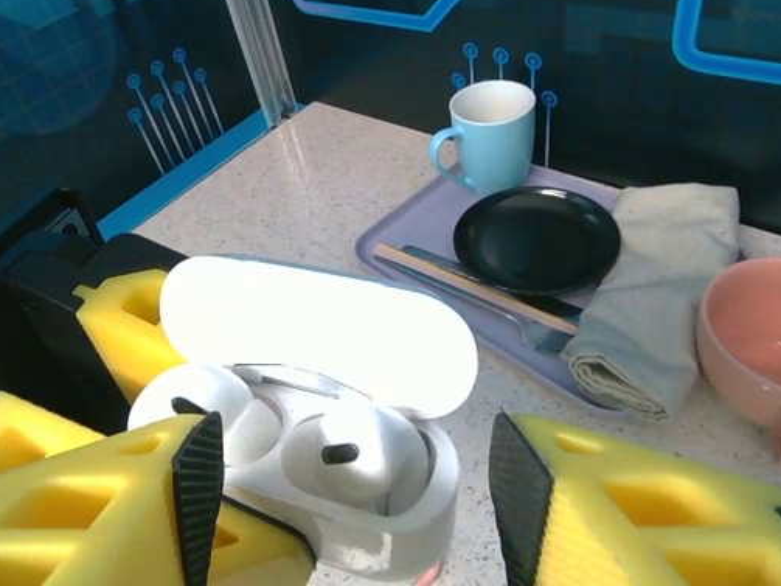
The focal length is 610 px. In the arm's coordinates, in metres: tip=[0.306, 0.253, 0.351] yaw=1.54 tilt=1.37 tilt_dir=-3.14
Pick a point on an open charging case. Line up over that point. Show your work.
Open charging case: pixel (312, 330)
Where the gripper would land: (362, 470)
Offset right in the image ≈ -0.007 m
Offset up in the image ≈ 0.020 m
Image right, in the arm's axes = (cos(yaw), sin(yaw)) = (cos(1.54), sin(1.54)) = (0.031, 1.000)
Image up, in the arm's axes = (-sin(yaw), cos(yaw)) = (-1.000, 0.031)
Move = offset right · image right + offset up · image up = -0.007 · (0.031, 1.000) + 0.020 · (-1.000, 0.031) = (-0.020, -0.006) m
Goal = tip + move = (0.306, 0.253) + (-0.020, -0.006) = (0.286, 0.247) m
Distance to move = √((-0.020)² + (-0.006)²) = 0.021 m
Lined up before moving (within 0.02 m)? 0.021 ≥ 0.02, so no
